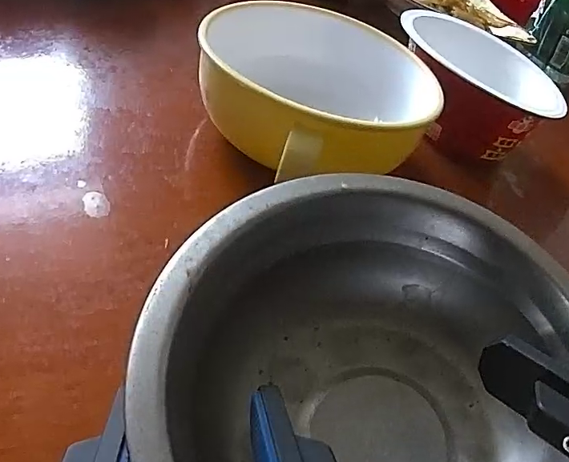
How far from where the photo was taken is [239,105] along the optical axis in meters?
0.18

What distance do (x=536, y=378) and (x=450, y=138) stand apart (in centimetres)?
16.9

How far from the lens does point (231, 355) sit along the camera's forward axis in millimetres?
137

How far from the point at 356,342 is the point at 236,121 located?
96 millimetres

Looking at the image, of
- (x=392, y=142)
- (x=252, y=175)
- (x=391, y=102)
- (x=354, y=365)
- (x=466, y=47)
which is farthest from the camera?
(x=466, y=47)

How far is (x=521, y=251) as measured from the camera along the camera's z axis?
0.15 metres

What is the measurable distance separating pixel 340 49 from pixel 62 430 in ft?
0.73

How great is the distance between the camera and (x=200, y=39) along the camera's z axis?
0.19m

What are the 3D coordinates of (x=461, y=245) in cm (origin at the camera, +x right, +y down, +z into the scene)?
(6.1, 0.4, 16.2)

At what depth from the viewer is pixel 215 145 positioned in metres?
0.22

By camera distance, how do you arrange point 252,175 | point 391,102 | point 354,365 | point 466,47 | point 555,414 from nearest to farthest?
point 555,414, point 354,365, point 252,175, point 391,102, point 466,47

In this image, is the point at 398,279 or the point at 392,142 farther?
the point at 392,142

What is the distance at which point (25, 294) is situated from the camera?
5.74 inches

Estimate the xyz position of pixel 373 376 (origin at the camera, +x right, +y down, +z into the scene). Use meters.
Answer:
(0.030, 0.048, 0.157)

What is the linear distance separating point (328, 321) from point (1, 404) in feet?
0.35

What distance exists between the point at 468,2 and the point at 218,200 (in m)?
0.42

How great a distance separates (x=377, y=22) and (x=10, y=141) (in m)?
0.32

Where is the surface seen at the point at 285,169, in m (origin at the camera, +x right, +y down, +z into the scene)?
(0.001, -0.022, 0.176)

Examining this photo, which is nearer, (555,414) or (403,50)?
(555,414)

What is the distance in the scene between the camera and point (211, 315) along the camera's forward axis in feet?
0.42

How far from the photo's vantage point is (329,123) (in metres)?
0.17

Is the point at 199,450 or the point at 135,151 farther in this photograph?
the point at 135,151

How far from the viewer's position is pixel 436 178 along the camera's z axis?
0.25 meters
